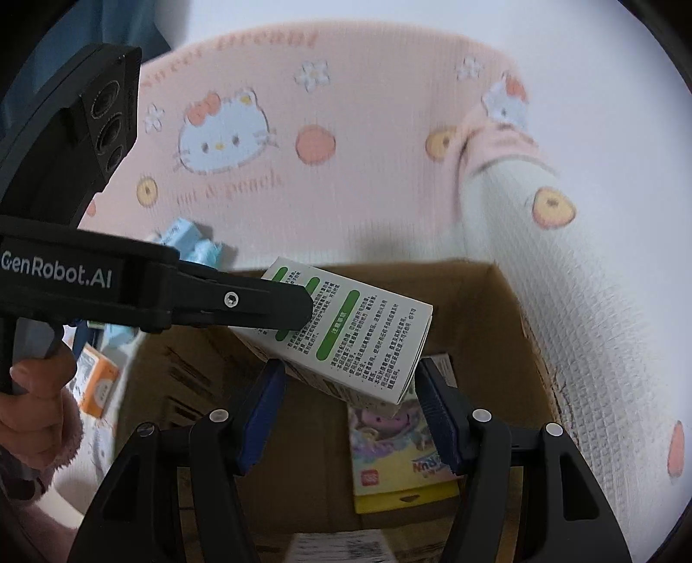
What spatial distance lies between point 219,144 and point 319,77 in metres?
0.225

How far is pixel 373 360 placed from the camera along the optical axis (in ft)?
0.355

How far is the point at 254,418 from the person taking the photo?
0.077 metres

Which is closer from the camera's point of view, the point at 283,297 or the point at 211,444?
the point at 211,444

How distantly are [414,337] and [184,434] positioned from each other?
99 mm

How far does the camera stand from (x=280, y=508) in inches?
9.02

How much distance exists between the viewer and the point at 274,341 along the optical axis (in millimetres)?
117

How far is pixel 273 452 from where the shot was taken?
0.897 ft

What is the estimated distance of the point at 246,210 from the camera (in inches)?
19.23

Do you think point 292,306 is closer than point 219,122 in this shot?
Yes

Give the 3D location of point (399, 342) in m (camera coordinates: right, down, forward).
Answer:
(0.024, 0.022, 0.112)

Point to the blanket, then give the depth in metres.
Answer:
(368, 173), 0.485 metres

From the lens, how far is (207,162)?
420 millimetres

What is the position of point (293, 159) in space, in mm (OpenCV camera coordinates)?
(-96, -249, 454)

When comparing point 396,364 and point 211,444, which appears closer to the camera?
point 211,444

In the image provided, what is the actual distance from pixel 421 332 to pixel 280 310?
6.2cm

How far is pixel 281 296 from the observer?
108mm

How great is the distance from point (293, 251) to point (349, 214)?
0.420 feet

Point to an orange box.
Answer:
[97, 385]
